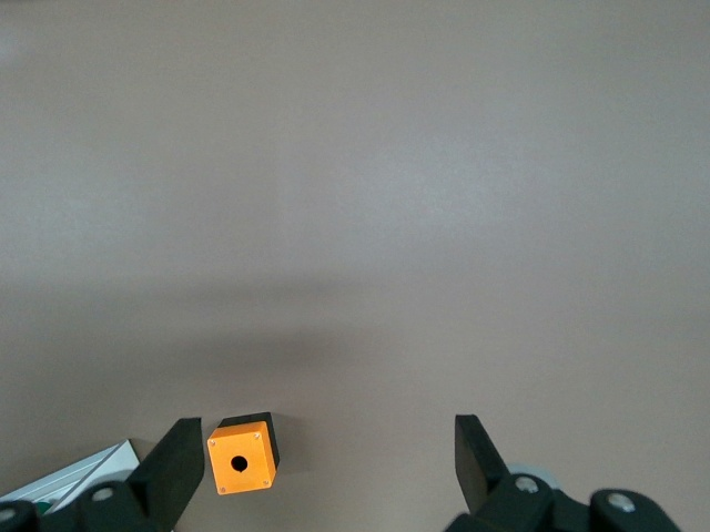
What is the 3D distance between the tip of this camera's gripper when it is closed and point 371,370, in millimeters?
451

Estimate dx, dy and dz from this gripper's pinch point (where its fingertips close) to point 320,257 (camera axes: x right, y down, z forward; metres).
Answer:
(-0.041, -0.074, 0.428)

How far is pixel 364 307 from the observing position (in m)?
0.597

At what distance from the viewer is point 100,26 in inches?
22.30

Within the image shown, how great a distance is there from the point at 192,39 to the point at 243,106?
0.111m

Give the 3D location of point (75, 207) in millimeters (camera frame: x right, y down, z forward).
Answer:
(-391, -83, 590)

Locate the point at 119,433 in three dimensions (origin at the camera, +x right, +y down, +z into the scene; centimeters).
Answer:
(-34.7, 24.2, 61.9)

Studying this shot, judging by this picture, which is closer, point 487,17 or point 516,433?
point 487,17

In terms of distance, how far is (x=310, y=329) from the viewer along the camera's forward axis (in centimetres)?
60.2

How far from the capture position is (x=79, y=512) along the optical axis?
0.322 ft

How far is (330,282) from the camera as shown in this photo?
1.952 ft

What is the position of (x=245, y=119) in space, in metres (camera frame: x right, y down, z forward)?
(-0.151, -0.200, 0.576)

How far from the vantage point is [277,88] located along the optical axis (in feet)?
1.873

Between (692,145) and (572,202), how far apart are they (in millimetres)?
173

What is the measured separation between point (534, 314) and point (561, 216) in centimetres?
13.9

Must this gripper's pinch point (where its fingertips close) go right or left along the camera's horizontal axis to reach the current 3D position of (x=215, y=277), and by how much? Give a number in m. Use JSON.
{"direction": "left", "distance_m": 0.187}

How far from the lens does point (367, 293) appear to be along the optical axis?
0.595 meters

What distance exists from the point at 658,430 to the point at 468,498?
2.092 feet

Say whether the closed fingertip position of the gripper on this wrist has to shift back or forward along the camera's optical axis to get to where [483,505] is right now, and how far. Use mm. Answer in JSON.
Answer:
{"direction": "back", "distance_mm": 63}

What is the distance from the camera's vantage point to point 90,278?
0.599 m

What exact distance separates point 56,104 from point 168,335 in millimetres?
349

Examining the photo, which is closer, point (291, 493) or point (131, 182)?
point (131, 182)

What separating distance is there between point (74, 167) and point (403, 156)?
45.1 cm

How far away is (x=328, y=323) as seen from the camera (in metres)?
0.600

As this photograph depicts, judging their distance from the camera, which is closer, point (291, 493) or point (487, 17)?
point (487, 17)
